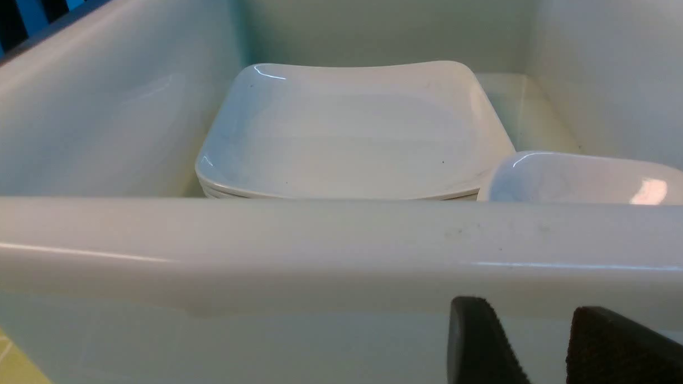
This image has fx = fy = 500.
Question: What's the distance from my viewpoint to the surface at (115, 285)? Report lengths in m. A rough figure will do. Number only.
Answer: 0.13

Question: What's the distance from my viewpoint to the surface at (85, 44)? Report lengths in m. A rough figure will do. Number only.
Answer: 0.29

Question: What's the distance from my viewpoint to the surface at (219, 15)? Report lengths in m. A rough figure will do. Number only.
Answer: 0.49

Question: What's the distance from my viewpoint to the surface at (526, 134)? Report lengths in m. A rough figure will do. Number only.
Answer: 0.47

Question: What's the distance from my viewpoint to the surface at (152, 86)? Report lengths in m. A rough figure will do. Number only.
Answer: 0.36

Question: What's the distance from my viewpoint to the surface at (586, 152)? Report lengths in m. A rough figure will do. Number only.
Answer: 0.44

